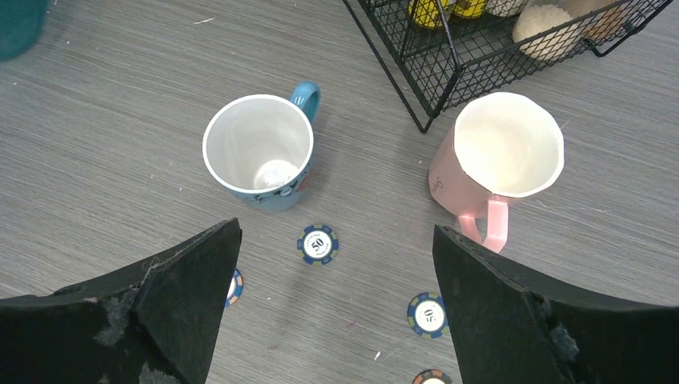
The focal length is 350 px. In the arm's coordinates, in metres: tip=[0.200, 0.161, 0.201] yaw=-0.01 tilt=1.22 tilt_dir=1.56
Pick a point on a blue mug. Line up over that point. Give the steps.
Blue mug: pixel (258, 138)
Going straight down, the gripper lands at: (342, 276)
Error right in the picture ~ -0.075 m
Error up in the picture ~ 0.117 m
Picture right, in the arm's axes = (cos(yaw), sin(yaw)) = (cos(-0.01), sin(-0.01)) = (1.000, -0.010)
Picture up, in the arm's axes = (-sin(yaw), cos(yaw)) = (0.010, 1.000)
Move = error right * picture right + error up * picture up = -0.075 * (1.000, -0.010) + 0.117 * (0.010, 1.000) = (-0.074, 0.118) m
Target = tip + move = (0.200, 0.161) + (-0.074, 0.118) = (0.126, 0.279) m
Distance to move = sqrt((-0.074)**2 + 0.118**2) = 0.139 m
Already lined up (within 0.02 m)? 0.139 >= 0.02, so no
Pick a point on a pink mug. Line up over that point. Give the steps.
Pink mug: pixel (498, 159)
Going straight down, the gripper lands at: (342, 276)
Error right in the picture ~ 0.128 m
Error up in the picture ~ 0.085 m
Picture right, in the arm's axes = (cos(yaw), sin(yaw)) = (cos(-0.01), sin(-0.01)) = (1.000, -0.010)
Picture up, in the arm's axes = (-sin(yaw), cos(yaw)) = (0.010, 1.000)
Move = error right * picture right + error up * picture up = 0.128 * (1.000, -0.010) + 0.085 * (0.010, 1.000) = (0.129, 0.084) m
Target = tip + move = (0.200, 0.161) + (0.129, 0.084) = (0.329, 0.245) m
Distance to move = sqrt(0.129**2 + 0.084**2) = 0.154 m
Already lined up (within 0.02 m)? 0.154 >= 0.02, so no
